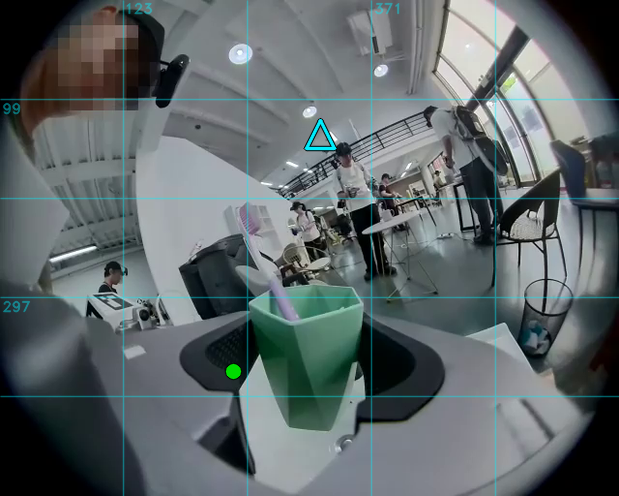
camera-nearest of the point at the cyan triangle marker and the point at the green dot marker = the point at the green dot marker
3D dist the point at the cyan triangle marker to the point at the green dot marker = 7.08 m
